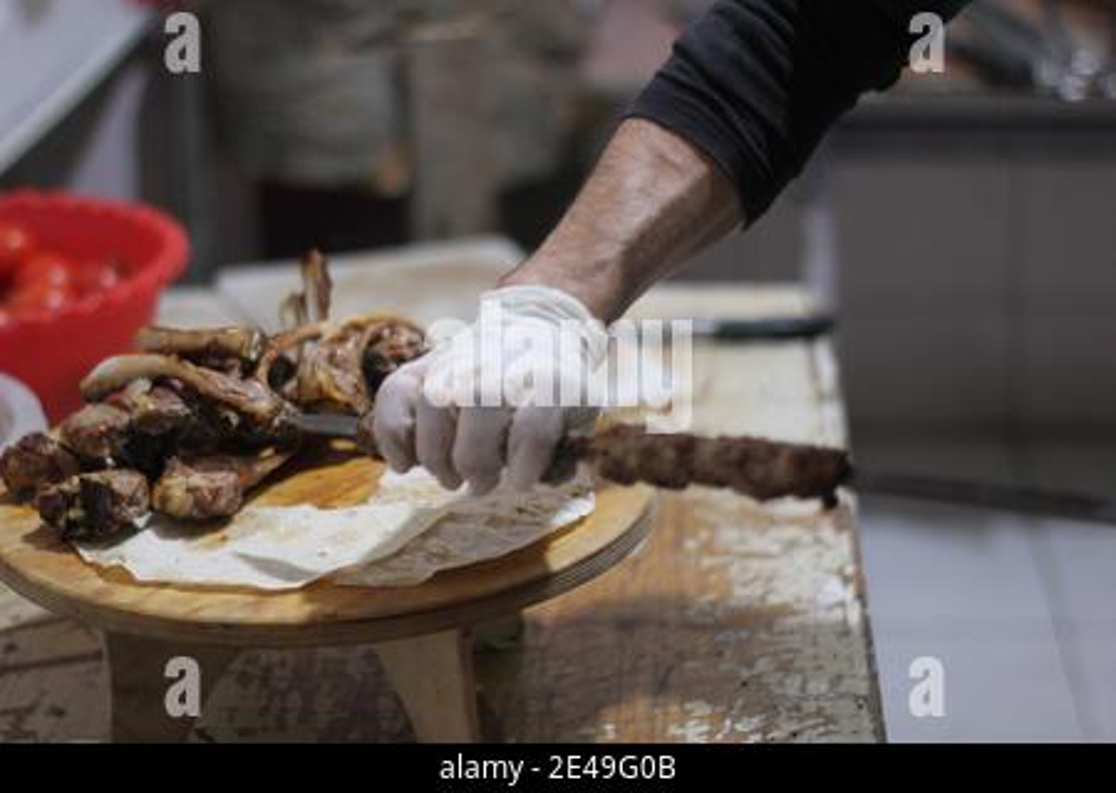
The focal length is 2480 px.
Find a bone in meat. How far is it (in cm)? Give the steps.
Location: (189, 377)
Edges: (93, 370), (281, 400)
Apparent span = √((281 − 93)² + (400 − 370)²) = 190 px
True span ≈ 9.9 cm
Distance from the camera = focal length × true span / apparent span = 2480 × 9.9 / 190 = 129.2 cm
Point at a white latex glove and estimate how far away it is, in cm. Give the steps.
Location: (494, 392)
Edges: (390, 464), (596, 320)
Apparent span = √((596 − 390)² + (464 − 320)²) = 251 px
True span ≈ 12.6 cm
Distance from the camera = focal length × true span / apparent span = 2480 × 12.6 / 251 = 124.5 cm
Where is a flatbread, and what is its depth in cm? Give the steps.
Location: (345, 538)
Edges: (93, 563), (589, 509)
Apparent span = √((589 − 93)² + (563 − 509)²) = 499 px
True span ≈ 25.9 cm
Distance from the camera = focal length × true span / apparent span = 2480 × 25.9 / 499 = 128.7 cm
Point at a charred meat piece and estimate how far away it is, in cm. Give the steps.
Location: (710, 462)
Edges: (559, 449), (849, 474)
Apparent span = √((849 − 559)² + (474 − 449)²) = 291 px
True span ≈ 14.0 cm
Distance from the camera = focal length × true span / apparent span = 2480 × 14.0 / 291 = 119.3 cm
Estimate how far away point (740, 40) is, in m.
1.385
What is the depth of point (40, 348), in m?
1.553
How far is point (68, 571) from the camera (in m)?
1.247
